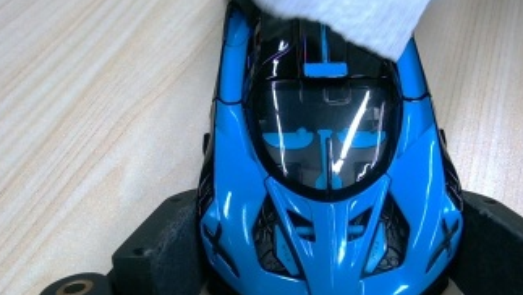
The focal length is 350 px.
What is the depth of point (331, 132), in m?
0.084
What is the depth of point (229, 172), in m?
0.082
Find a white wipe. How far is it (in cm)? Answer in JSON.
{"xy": [376, 18], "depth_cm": 9.4}
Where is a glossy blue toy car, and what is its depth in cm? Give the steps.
Position in the image: (331, 222)
Edge pixels: (205, 157), (459, 200)
Size in pixels = sqrt((459 - 205)^2 + (200 - 157)^2) = 258 px
Actual size: about 6.0 cm
Depth = focal length * actual size / size in pixels = 350 * 6.0 / 258 = 8.1 cm
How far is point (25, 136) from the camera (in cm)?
12.6
